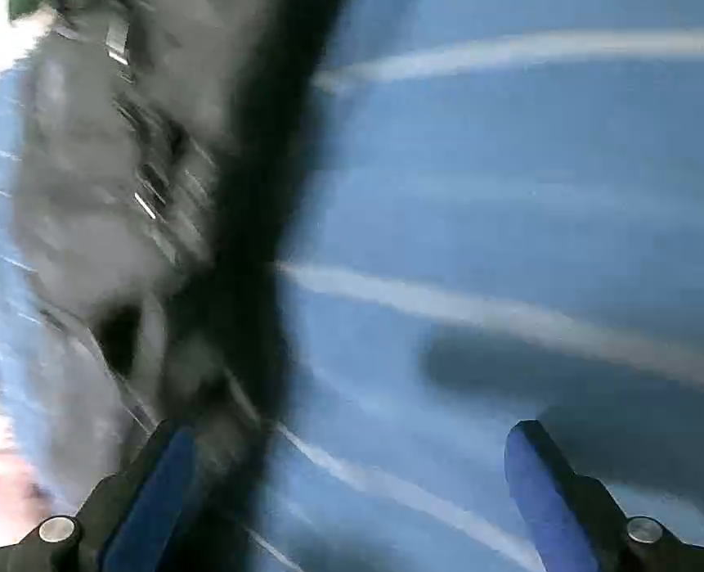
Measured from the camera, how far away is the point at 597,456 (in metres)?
0.10

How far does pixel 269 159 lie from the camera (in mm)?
171

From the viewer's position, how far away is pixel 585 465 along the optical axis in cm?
10.2

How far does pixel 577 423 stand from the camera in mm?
103

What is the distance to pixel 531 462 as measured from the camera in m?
0.09

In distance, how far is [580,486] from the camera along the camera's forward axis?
0.08 meters

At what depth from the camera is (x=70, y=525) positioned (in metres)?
0.07

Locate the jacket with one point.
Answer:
(157, 131)

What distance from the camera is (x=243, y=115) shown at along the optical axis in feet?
0.58
